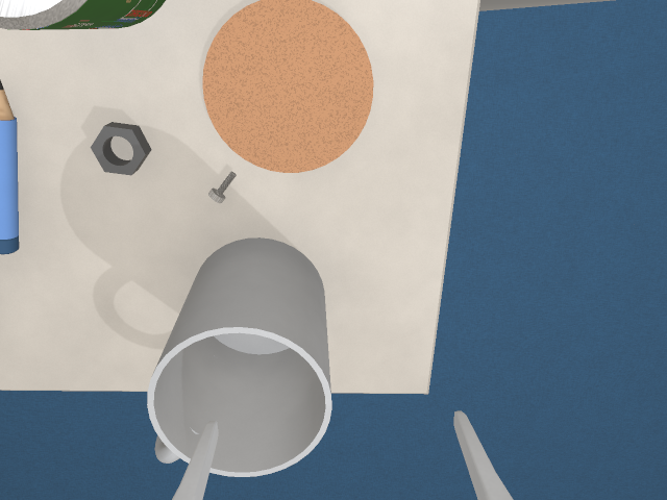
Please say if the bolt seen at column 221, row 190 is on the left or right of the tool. Pretty sure it's left.
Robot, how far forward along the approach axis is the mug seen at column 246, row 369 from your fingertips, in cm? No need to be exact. About 20 cm along the axis.
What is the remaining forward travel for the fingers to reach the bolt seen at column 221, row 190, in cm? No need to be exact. The bolt seen at column 221, row 190: 21 cm.
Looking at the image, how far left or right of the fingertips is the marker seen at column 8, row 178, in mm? Approximately 177 mm left.
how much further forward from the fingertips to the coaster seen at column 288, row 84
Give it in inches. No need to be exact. Something like 9 in.
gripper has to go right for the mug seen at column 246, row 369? No
